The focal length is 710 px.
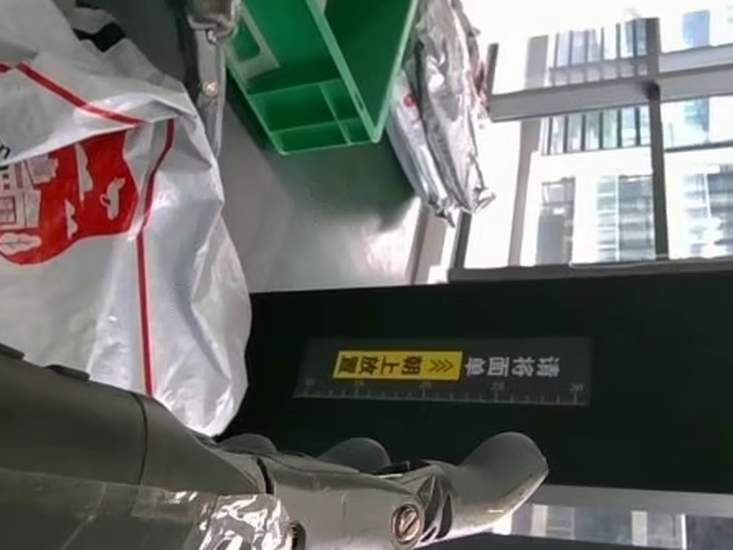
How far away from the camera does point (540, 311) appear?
18.61 inches

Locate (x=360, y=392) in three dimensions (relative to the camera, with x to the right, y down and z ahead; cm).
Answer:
(-0.4, 8.0, 48.9)

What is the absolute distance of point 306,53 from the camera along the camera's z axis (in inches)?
25.61

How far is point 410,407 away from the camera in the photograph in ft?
1.535

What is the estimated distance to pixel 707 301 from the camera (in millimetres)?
434

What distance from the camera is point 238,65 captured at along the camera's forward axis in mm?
661

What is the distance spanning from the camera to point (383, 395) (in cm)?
48.1

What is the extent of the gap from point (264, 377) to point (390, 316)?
10.3cm

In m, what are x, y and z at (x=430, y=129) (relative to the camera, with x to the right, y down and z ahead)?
(0.089, -0.205, 0.999)

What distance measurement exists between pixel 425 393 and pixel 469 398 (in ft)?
0.101

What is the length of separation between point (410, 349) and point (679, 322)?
17.2cm

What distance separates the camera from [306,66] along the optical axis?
26.04 inches

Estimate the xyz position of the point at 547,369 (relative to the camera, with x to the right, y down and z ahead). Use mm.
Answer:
(113, 59, 447)

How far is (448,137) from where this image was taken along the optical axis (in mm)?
1009

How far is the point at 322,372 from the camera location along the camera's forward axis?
0.511 meters
